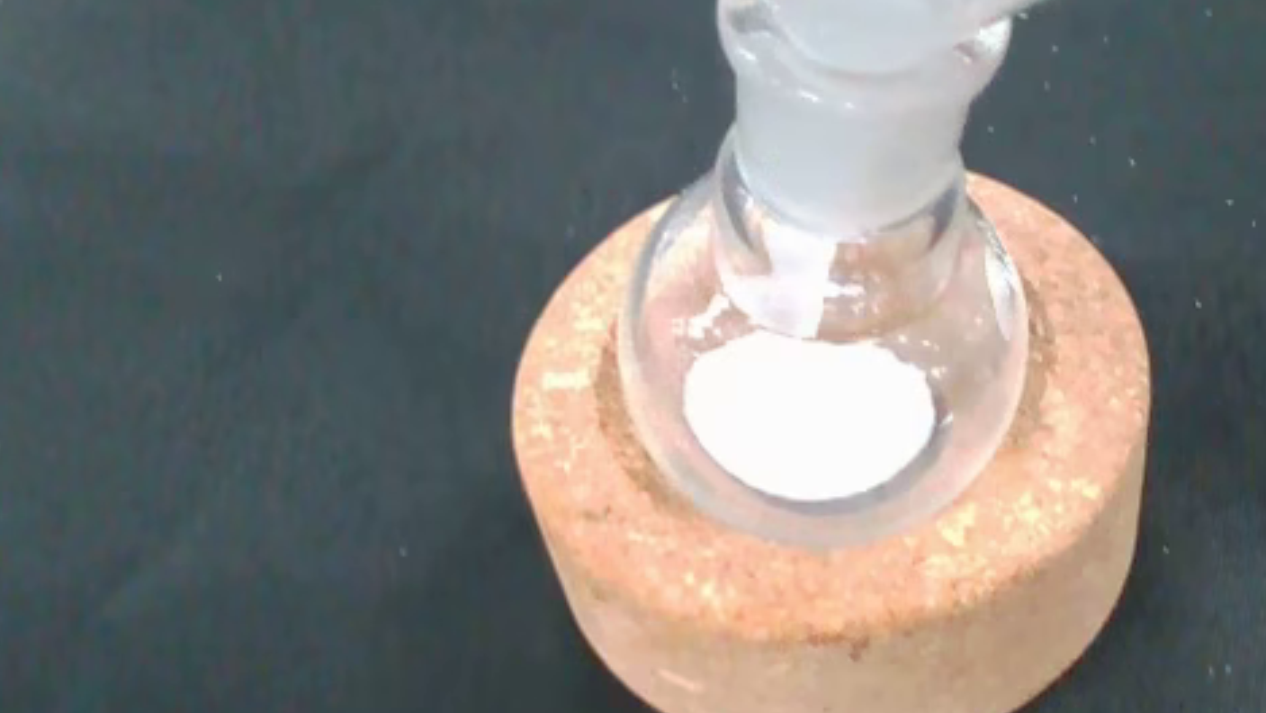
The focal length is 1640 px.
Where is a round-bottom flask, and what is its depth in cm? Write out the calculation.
Position in the image: (821, 338)
Endpoints: (651, 239), (1023, 305)
Size in the image = √((1023 - 651)² + (305 - 239)²) = 378 px
Actual size ≈ 4.5 cm
Depth = focal length × actual size / size in the image = 1640 × 4.5 / 378 = 19.5 cm
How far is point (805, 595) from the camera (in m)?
0.183
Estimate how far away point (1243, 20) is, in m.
0.280
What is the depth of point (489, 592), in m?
0.227
